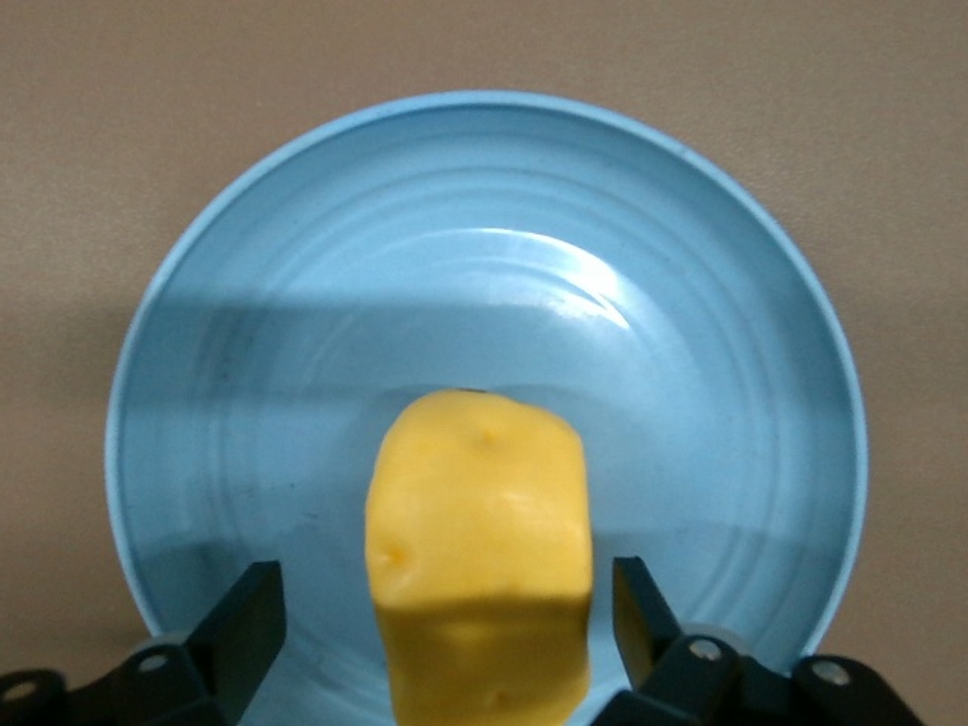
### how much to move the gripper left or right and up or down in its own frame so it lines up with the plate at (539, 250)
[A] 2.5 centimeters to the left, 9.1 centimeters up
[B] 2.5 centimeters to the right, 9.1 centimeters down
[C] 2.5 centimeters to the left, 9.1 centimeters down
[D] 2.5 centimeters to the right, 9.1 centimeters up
[D]

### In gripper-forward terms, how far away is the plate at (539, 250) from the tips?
0.6 centimeters

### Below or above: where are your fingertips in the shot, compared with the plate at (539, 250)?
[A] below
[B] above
[A]

